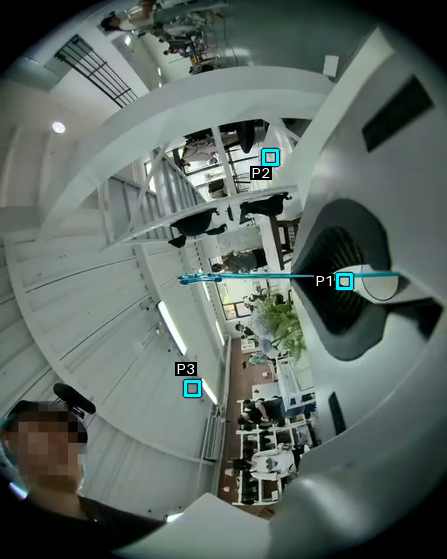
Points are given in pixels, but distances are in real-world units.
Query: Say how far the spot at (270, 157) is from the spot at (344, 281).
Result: 1.21 m.
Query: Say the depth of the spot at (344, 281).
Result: 0.32 m.
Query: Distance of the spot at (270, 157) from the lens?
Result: 0.89 m.
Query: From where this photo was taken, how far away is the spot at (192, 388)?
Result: 3.00 m.
